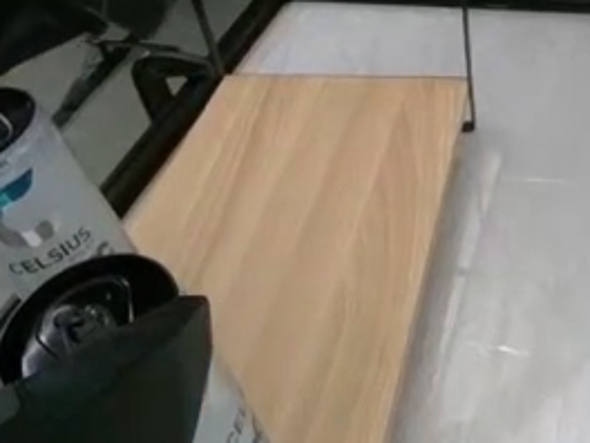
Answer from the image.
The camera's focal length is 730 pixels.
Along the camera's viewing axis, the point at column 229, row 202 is 47.8 cm out.
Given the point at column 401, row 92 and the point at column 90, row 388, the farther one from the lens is the point at column 401, row 92.
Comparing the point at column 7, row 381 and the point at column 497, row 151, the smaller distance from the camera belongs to the point at column 7, row 381.
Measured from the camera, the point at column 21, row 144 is 28.4 cm away.
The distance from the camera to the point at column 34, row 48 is 25.3 cm.
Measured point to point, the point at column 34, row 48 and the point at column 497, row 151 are 35.6 cm apart.
